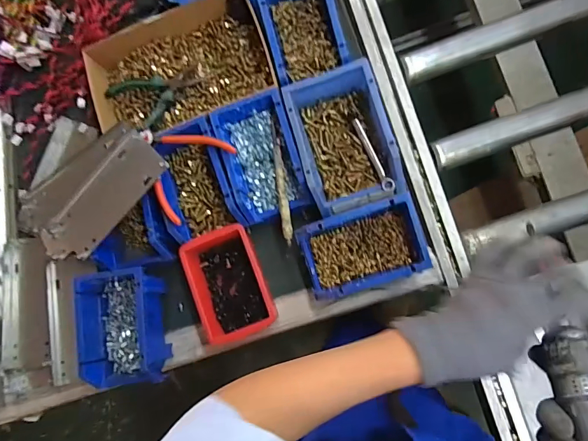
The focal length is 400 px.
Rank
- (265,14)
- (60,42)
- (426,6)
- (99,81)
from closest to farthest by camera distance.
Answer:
(265,14), (99,81), (60,42), (426,6)

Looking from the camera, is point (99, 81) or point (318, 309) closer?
point (318, 309)

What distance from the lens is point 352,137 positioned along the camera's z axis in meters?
0.569

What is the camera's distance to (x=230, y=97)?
63.6 cm

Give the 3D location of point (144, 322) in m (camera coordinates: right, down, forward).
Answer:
(-0.197, 0.137, 0.542)

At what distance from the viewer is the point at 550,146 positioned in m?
0.776

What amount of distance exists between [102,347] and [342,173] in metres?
0.420

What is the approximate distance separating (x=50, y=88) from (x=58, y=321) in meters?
0.371

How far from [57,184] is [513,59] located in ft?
2.761

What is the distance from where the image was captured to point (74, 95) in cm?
69.9

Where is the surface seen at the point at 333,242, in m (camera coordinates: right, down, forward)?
(0.057, 0.032, 0.558)

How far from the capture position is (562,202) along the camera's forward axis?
57.7cm

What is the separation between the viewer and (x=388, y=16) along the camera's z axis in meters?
1.346

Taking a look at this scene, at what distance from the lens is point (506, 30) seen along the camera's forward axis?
63.5cm

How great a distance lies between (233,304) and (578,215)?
20.30 inches

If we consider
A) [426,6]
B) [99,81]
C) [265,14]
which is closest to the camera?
[265,14]

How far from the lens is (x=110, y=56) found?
26.42 inches

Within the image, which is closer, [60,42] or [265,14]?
[265,14]

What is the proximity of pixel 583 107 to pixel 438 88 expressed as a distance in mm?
841

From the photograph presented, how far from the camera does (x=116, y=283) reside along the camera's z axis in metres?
0.603

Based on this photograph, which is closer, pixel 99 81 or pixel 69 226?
pixel 69 226

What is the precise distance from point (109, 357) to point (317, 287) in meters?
0.315

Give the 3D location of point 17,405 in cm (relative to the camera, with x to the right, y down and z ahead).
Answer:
(-41.5, 28.2, 62.5)
